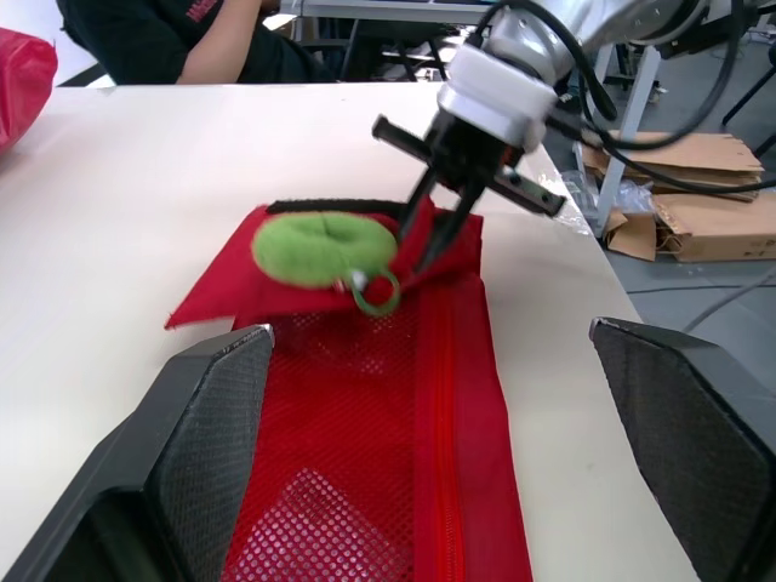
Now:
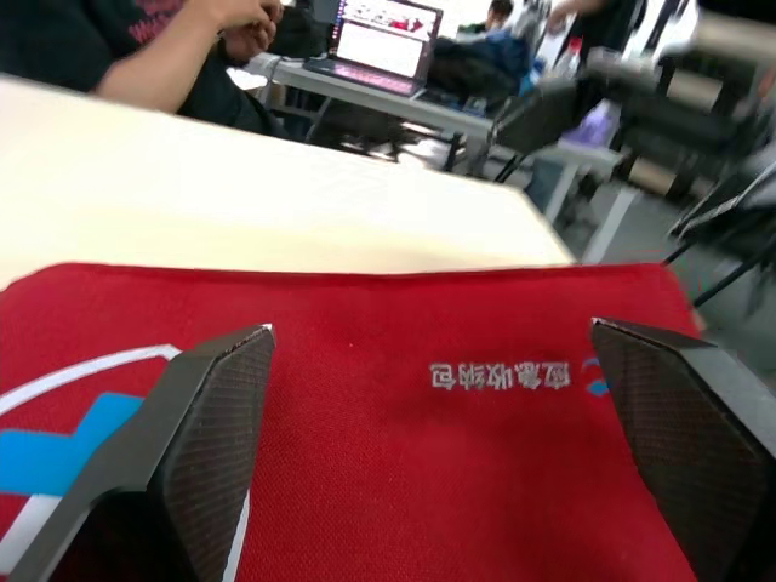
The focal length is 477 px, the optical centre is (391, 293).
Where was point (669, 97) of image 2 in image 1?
hidden
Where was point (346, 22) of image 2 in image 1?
out of view
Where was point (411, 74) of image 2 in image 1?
out of view
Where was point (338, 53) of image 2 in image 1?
out of view
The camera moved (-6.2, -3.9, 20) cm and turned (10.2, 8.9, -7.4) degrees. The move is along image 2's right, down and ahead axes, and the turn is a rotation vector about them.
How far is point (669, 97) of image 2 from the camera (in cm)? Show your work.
Match in image 1: hidden, so can't triangulate
Depth: about 17.6 cm
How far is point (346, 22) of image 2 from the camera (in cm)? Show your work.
Match in image 1: out of view, so can't triangulate
Depth: about 108.6 cm
